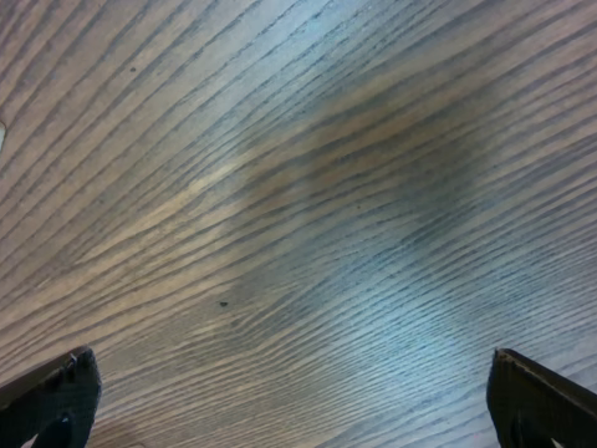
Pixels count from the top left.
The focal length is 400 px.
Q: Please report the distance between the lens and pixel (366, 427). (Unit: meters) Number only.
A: 0.232
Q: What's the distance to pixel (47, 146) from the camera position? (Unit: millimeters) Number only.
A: 197
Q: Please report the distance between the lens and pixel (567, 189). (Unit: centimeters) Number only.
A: 17.2
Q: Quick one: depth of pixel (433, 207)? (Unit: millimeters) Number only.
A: 182
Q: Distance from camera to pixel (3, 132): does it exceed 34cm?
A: No.
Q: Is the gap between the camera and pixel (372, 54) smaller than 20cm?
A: Yes.
